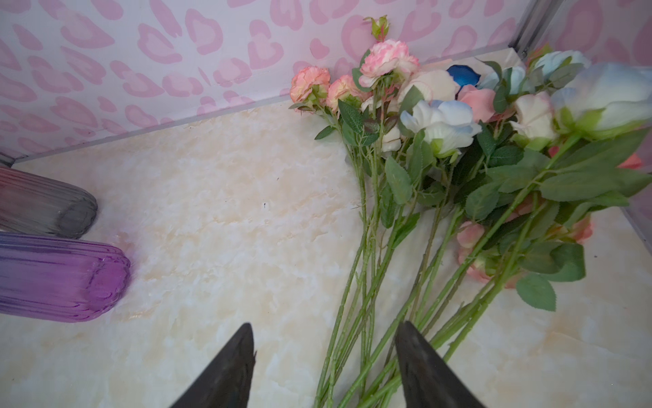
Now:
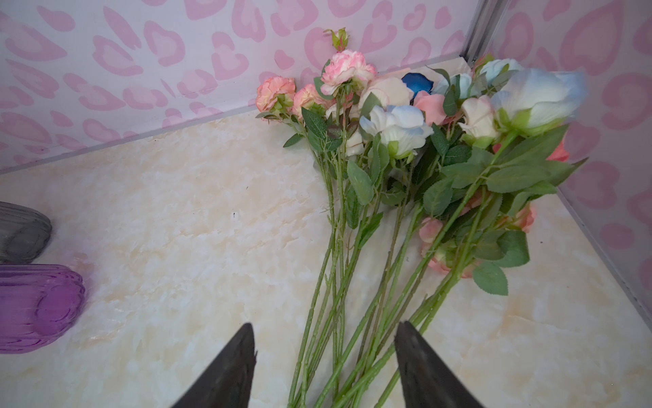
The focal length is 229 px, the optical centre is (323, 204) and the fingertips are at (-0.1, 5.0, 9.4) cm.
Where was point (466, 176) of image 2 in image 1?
[515, 180]
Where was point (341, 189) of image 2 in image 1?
[376, 186]
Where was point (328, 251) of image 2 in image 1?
[359, 248]
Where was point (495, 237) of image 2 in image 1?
[548, 249]
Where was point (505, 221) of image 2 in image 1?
[557, 231]
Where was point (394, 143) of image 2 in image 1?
[438, 141]
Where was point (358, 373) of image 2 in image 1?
[387, 375]
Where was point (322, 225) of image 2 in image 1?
[353, 222]
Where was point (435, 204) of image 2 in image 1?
[478, 208]
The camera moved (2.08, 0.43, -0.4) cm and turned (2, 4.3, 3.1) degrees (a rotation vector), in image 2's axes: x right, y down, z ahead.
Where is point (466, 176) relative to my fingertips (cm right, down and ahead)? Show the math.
Match in image 1: (515, 180)
Lens distortion: small
Without the rotation = (515, 180) rotated by (-2, -4.3, -3.1) degrees = (486, 180)
Disparity in x = 486 − 466 = 20 px
Pixels from centre = 486 − 323 = 163 px
Depth = (focal length × move right − pixels from centre × move ahead) / disparity = (229 × 2.08 − 163 × (-0.4)) / 20 = (476.32 − (-65.2)) / 20 = 541.52 / 20 = 27.1 cm
Right of the camera ≈ 16.9 cm
Down from the camera ≈ -3.1 cm
Offset = (right, down, depth) − fingertips = (16.9, -3.1, 27.1) − (-0.1, 5.0, 9.4) = (17.0, -8.1, 17.7) cm
If I closed now, would that point be between the fingertips? no
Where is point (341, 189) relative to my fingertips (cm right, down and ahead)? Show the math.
Match in image 1: (376, 186)
Lens distortion: small
Without the rotation = (376, 186) rotated by (-2, -4.3, -3.1) degrees = (357, 192)
Disparity in x = 357 − 341 = 16 px
Pixels from centre = 357 − 323 = 34 px
Depth = (focal length × move right − pixels from centre × move ahead) / disparity = (229 × 2.08 − 34 × (-0.4)) / 16 = (476.32 − (-13.6)) / 16 = 489.92 / 16 = 30.6 cm
Right of the camera = (x − centre x) × depth / focal length = (341 − 323) × 30.6 / 229 = 2.4 cm
Down from the camera = (y − centre y) × depth / focal length = (189 − 204) × 30.6 / 229 = -2.0 cm
Offset = (right, down, depth) − fingertips = (2.4, -2.0, 30.6) − (-0.1, 5.0, 9.4) = (2.5, -7.0, 21.2) cm
If I closed now, would that point be between the fingertips? no
